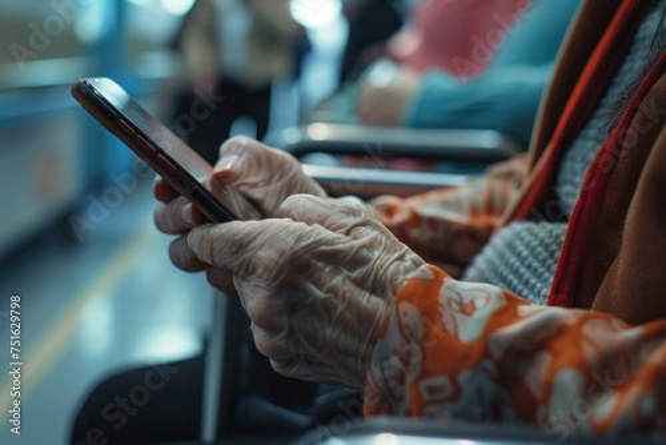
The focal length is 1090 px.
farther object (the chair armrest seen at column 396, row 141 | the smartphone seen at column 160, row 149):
the chair armrest
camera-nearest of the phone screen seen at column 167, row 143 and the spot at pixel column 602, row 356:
the spot at pixel column 602, row 356
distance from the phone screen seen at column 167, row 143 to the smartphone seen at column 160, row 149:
4.1 centimetres
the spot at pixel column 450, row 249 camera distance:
85.3 centimetres
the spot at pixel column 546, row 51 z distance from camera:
133.4 centimetres
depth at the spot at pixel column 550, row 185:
76.6 centimetres
